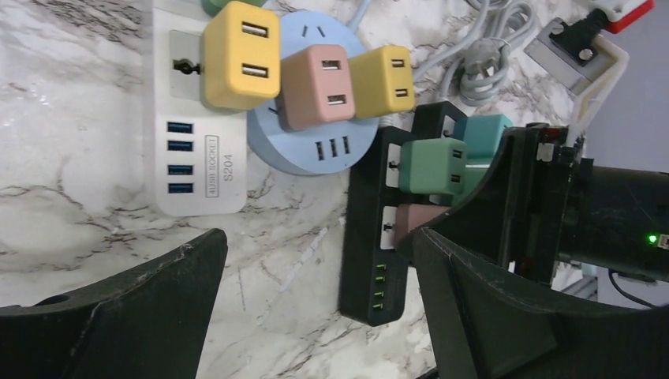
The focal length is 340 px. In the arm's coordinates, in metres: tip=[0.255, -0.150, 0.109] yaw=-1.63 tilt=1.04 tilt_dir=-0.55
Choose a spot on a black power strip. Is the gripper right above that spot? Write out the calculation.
Black power strip: at (372, 284)
Going straight down, the gripper lands at: (232, 221)
Gap right in the image ≈ 0.098 m
Gap up in the image ≈ -0.051 m
Image right, in the arm's axes = (cos(yaw), sin(yaw)) = (cos(-1.63), sin(-1.63)) = (-0.059, -0.998)
Image up, in the arm's axes = (-sin(yaw), cos(yaw)) = (0.998, -0.059)
Move = gap right × image right + gap up × image up = 0.098 × (-0.059, -0.998) + (-0.051) × (0.998, -0.059) = (-0.057, -0.095) m
Target = tip + move = (0.255, -0.150) + (-0.057, -0.095) = (0.198, -0.245) m
Length of the move = √((-0.057)² + (-0.095)²) = 0.111 m
Lined up (within 0.02 m)? 0.111 ≥ 0.02, so no
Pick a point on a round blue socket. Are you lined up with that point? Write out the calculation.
Round blue socket: at (293, 150)
Going straight down, the gripper lands at: (232, 221)
Gap right in the image ≈ 0.029 m
Gap up in the image ≈ 0.047 m
Image right, in the arm's axes = (cos(yaw), sin(yaw)) = (cos(-1.63), sin(-1.63)) = (-0.059, -0.998)
Image up, in the arm's axes = (-sin(yaw), cos(yaw)) = (0.998, -0.059)
Move = gap right × image right + gap up × image up = 0.029 × (-0.059, -0.998) + 0.047 × (0.998, -0.059) = (0.045, -0.032) m
Target = tip + move = (0.255, -0.150) + (0.045, -0.032) = (0.300, -0.182) m
Length of the move = √(0.045² + (-0.032)²) = 0.055 m
Lined up (within 0.02 m)? 0.055 ≥ 0.02, so no
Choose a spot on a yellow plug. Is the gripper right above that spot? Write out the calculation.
Yellow plug: at (242, 47)
Going straight down, the gripper lands at: (232, 221)
Gap right in the image ≈ -0.028 m, ignoring height (the point only appears right of the landing spot because of the viewpoint)
Gap up in the image ≈ 0.081 m
Image right, in the arm's axes = (cos(yaw), sin(yaw)) = (cos(-1.63), sin(-1.63)) = (-0.059, -0.998)
Image up, in the arm's axes = (-sin(yaw), cos(yaw)) = (0.998, -0.059)
Move = gap right × image right + gap up × image up = -0.028 × (-0.059, -0.998) + 0.081 × (0.998, -0.059) = (0.082, 0.023) m
Target = tip + move = (0.255, -0.150) + (0.082, 0.023) = (0.337, -0.127) m
Length of the move = √(0.082² + 0.023²) = 0.085 m
Lined up (within 0.02 m)? 0.085 ≥ 0.02, so no
